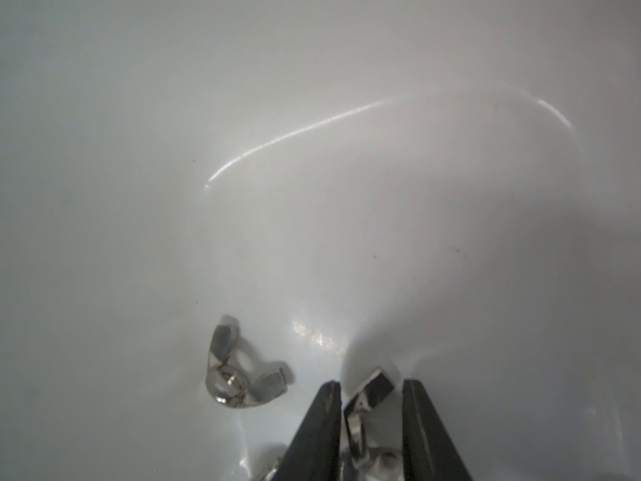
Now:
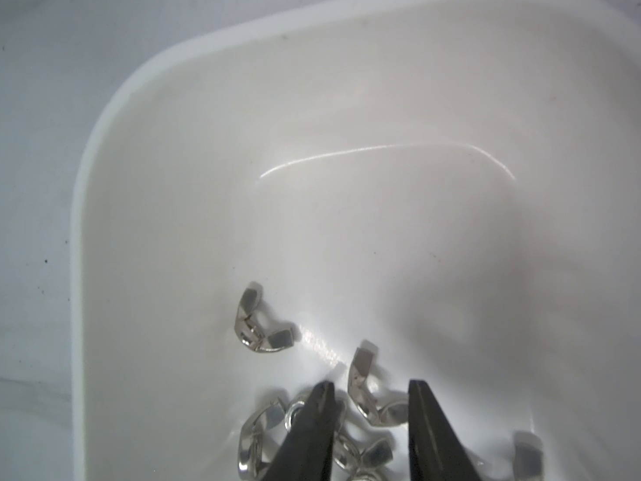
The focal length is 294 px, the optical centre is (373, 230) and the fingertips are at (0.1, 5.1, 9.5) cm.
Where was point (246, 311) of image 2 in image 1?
[218, 356]
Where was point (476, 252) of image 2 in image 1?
[511, 234]
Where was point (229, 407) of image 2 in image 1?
[217, 478]
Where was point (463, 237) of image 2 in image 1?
[491, 215]
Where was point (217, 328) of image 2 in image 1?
[185, 383]
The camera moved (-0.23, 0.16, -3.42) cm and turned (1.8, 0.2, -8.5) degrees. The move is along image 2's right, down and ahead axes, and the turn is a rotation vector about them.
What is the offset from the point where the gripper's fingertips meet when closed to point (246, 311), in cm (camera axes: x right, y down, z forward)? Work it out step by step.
Match in image 1: (218, 356)
Lens distortion: small
With the camera's turn undone = (218, 356) rotated by (-1.8, -0.2, 8.5) degrees = (197, 342)
Disparity in x = 197 - 246 = -49 px
Pixels from centre = 197 - 373 = -176 px
Depth = (focal length * move right - pixels from centre * move ahead) / disparity = (294 * (-0.23) - (-176) * (-3.42)) / (-49) = (-67.62 - 601.92) / (-49) = -669.54 / (-49) = 13.7 cm
Right of the camera: about -5.9 cm
Down from the camera: about 3.5 cm
From the fingertips = (right, down, depth) - fingertips = (-5.9, 3.5, 13.7) - (0.1, 5.1, 9.5) = (-6.0, -1.6, 4.2) cm
Between the fingers? no
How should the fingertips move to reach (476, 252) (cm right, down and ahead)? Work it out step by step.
Match in image 1: (511, 234)
Lens distortion: small
With the camera's turn undone = (511, 234) rotated by (-1.8, -0.2, 8.5) degrees = (507, 263)
Disparity in x = 507 - 476 = 31 px
Pixels from centre = 507 - 373 = 134 px
Depth = (focal length * move right - pixels from centre * move ahead) / disparity = (294 * (-0.23) - 134 * (-3.42)) / 31 = (-67.62 - (-458.28)) / 31 = 390.66 / 31 = 12.6 cm
Right of the camera = (x - centre x) * depth / focal length = (476 - 373) * 12.6 / 294 = 4.4 cm
Down from the camera = (y - centre y) * depth / focal length = (252 - 230) * 12.6 / 294 = 0.9 cm
From the fingertips = (right, down, depth) - fingertips = (4.4, 0.9, 12.6) - (0.1, 5.1, 9.5) = (4.3, -4.2, 3.1) cm
Between the fingers? no
